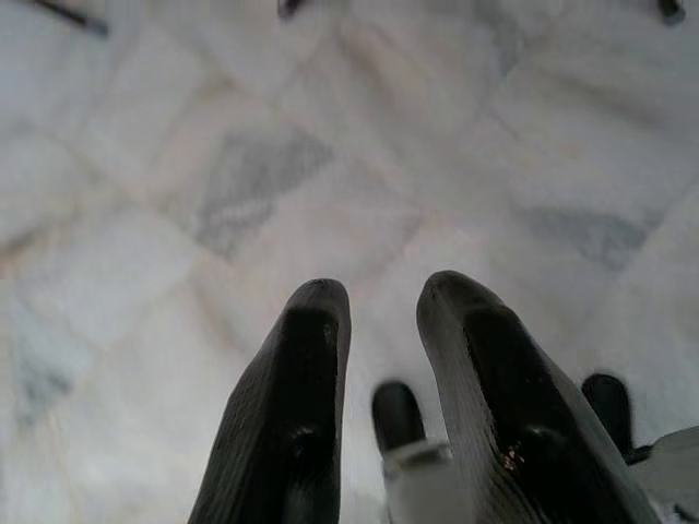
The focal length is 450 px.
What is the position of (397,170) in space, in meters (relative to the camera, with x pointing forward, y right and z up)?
(0.713, 0.068, 0.146)

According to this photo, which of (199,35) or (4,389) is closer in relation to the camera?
(4,389)

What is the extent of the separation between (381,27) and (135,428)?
2.568 ft

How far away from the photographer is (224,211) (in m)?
0.728

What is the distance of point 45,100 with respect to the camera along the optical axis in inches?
31.82

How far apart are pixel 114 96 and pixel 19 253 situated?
323 mm

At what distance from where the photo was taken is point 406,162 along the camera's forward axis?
71.5cm

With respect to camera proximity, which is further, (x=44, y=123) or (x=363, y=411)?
(x=44, y=123)

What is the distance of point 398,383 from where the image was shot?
660 mm

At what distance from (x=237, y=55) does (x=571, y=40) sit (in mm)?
604

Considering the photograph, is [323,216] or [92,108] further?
[92,108]

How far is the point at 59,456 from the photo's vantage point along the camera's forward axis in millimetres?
691

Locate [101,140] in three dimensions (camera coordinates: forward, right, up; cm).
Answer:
(79.1, -45.4, 21.9)

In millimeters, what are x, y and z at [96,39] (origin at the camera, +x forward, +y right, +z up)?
(815, -476, 411)

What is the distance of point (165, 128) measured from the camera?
2.562 feet

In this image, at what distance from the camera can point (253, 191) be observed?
72.8 cm

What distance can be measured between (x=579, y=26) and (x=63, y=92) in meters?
0.950

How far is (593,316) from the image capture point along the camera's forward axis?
2.174 ft

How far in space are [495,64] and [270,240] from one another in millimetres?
491

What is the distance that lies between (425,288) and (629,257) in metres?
0.702

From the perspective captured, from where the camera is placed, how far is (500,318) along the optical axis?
74 mm
